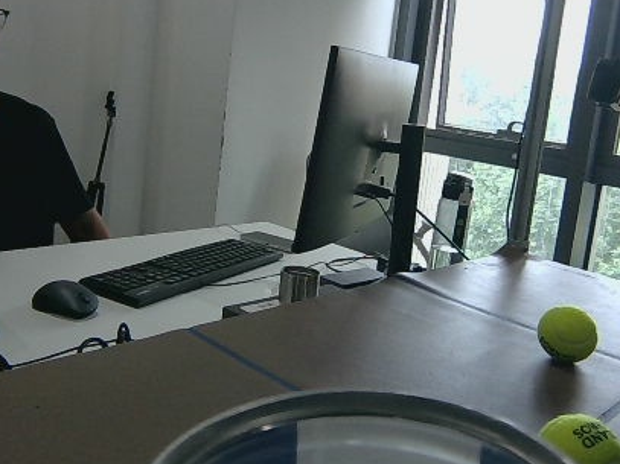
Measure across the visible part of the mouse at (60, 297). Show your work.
Physical size ~ 9.5 cm
Endpoints: (35, 293), (96, 304)
Apparent size = sqrt((96 - 35)**2 + (304 - 293)**2) = 62 px
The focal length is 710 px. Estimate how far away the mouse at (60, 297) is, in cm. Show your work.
Distance from the camera = focal length * physical size / apparent size = 710 * 9.5 / 62 = 108.8 cm
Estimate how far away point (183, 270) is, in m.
1.305
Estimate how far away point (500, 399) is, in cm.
72.2
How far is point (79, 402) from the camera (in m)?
0.622
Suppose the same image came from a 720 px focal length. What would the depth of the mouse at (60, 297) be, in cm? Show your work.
Distance from the camera = focal length * physical size / apparent size = 720 * 9.5 / 62 = 110.3 cm
